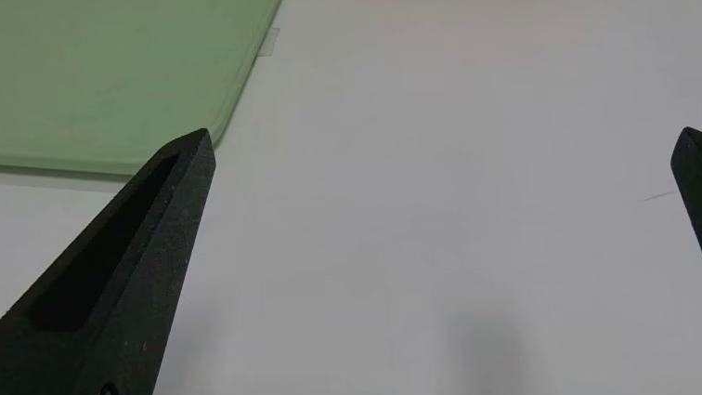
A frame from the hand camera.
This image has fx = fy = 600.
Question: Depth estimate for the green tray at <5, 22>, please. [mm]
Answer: 356 mm

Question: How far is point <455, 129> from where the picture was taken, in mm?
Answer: 291 mm

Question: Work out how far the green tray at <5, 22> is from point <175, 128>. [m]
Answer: 0.152 m

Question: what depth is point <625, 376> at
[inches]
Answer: 7.8 in

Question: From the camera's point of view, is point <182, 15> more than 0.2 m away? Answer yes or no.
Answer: Yes

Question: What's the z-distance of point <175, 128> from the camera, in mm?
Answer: 288 mm

